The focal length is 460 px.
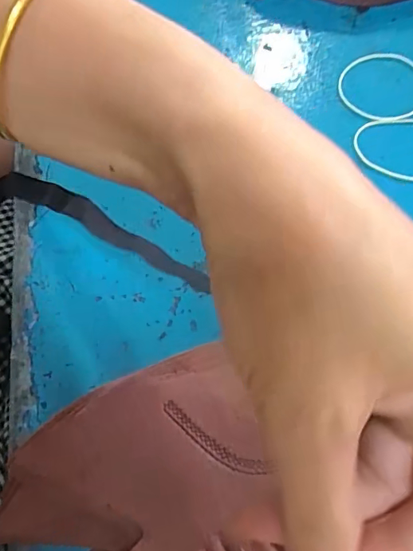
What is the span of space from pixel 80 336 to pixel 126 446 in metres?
0.067

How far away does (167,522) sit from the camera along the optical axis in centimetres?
17.2

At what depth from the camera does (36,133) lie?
148 millimetres

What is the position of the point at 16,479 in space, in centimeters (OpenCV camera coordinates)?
(-7.6, 8.2, 18.4)

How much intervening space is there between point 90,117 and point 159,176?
2.8 centimetres

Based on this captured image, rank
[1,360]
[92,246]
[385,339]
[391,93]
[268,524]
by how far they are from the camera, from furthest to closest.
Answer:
1. [1,360]
2. [391,93]
3. [92,246]
4. [268,524]
5. [385,339]

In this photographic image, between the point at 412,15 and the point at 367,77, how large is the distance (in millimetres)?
64

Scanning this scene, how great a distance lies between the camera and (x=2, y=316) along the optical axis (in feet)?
1.429

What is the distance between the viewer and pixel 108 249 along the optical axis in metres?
0.245

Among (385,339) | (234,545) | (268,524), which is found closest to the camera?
(385,339)

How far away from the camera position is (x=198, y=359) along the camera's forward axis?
0.665ft

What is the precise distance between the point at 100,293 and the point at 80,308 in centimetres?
1.2

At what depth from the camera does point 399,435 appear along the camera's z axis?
0.132 meters

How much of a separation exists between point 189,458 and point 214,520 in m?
0.023

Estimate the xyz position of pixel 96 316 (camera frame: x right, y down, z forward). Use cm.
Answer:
(-5.5, 2.1, 23.2)

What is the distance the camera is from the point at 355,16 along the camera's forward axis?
1.018ft

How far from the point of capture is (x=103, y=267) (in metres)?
0.242

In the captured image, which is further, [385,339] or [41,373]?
[41,373]

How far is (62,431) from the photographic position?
18.7cm

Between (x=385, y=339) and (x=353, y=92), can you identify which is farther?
(x=353, y=92)

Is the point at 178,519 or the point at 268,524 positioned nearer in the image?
the point at 268,524

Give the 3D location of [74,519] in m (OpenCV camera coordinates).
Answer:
(-0.051, 0.095, 0.180)

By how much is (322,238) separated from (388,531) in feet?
0.278
